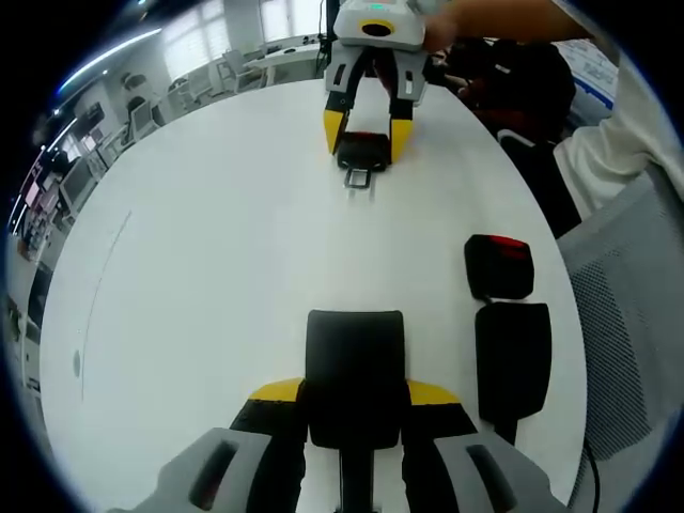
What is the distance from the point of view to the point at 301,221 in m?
0.181

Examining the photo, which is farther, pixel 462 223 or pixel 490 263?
pixel 462 223

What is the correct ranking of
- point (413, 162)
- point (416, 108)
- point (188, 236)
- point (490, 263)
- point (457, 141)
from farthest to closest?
point (416, 108) → point (457, 141) → point (413, 162) → point (188, 236) → point (490, 263)

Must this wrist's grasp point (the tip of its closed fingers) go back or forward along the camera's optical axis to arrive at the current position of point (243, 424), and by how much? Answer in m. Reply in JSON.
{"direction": "back", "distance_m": 0.054}

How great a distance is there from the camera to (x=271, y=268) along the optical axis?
0.161 m

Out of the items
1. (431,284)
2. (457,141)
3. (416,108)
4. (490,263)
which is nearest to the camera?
(490,263)

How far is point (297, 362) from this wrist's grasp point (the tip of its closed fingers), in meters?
0.041

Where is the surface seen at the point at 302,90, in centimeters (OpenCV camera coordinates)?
(-10.7, -39.8, 36.8)

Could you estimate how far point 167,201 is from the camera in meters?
0.209

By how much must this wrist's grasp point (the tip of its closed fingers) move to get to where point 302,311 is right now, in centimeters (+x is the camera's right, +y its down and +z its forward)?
(-3.6, -3.3, 3.1)

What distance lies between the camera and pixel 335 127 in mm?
197

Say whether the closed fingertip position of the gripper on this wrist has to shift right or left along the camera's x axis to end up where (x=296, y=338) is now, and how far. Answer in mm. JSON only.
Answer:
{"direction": "left", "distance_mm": 39}

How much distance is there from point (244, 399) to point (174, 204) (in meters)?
0.235

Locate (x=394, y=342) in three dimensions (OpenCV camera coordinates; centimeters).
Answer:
(2.0, 3.3, 10.3)

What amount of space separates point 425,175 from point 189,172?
0.305m

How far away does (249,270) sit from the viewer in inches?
6.34

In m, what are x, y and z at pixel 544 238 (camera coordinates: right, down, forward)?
(0.205, -0.036, 0.175)

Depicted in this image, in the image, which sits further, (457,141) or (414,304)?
(457,141)

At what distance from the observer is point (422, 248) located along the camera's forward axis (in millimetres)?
168

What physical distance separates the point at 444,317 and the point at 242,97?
638 mm

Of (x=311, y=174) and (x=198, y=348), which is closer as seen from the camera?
(x=198, y=348)

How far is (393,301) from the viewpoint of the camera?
149mm

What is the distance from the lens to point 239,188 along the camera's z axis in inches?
8.10

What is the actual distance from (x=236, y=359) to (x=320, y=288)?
77mm

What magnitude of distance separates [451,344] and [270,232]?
0.528 feet

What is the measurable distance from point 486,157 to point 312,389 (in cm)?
32.0

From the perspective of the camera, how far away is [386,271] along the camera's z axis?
0.159 m
